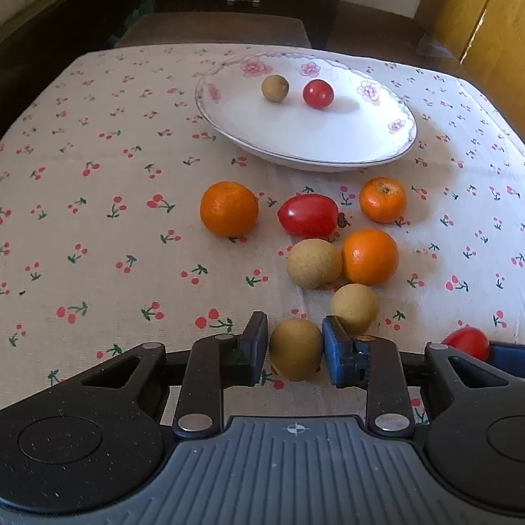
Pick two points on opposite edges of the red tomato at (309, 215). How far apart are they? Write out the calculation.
Real size ≈ 3.6 cm
Opposite edges: (277, 215), (337, 215)
Size in the image = 337 - 277 = 60 px
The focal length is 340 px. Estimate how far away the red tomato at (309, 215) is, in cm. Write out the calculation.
Depth = focal length · real size / size in the image = 340 · 3.6 / 60 = 20.4 cm
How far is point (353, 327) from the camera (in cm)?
16.4
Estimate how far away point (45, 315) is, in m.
0.147
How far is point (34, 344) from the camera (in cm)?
13.6
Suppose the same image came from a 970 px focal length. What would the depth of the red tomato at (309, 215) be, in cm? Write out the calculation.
Depth = focal length · real size / size in the image = 970 · 3.6 / 60 = 58.2 cm
